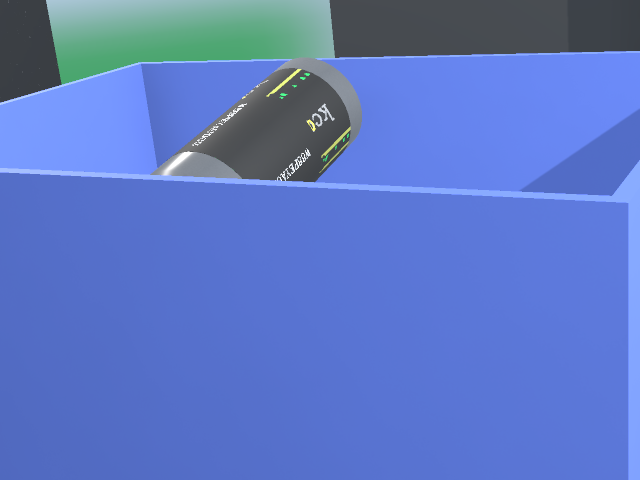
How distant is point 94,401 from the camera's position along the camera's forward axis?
16.40 inches

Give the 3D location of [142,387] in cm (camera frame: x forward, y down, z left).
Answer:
(40.0, 6.0, 7.2)

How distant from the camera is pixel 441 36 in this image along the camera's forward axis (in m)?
0.768

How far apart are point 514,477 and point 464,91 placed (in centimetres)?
28.7

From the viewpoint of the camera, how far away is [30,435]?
1.460 ft

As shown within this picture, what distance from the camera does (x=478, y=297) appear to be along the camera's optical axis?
0.313m

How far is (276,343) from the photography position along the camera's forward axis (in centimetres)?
35.9

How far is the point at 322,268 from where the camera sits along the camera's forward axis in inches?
13.31

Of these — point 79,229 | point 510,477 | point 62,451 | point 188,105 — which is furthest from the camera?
point 188,105

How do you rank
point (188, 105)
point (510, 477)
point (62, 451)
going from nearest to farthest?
point (510, 477), point (62, 451), point (188, 105)

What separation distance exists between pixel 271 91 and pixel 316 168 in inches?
1.86

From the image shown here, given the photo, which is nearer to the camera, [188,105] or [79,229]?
[79,229]

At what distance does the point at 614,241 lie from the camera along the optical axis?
0.286 metres

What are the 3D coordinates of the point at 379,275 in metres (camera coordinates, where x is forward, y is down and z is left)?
(0.328, 0.012, -0.020)

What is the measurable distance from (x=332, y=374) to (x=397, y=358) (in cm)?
2.8

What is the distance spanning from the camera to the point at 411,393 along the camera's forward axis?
0.338m

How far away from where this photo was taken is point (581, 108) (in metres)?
0.535

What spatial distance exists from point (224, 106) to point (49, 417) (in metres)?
0.274

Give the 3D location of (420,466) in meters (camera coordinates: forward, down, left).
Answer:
(0.346, 0.080, -0.035)

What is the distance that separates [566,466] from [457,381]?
4.4cm

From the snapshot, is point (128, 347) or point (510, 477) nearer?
point (510, 477)

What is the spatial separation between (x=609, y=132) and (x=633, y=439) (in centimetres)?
25.7

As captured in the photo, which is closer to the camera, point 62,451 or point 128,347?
point 128,347
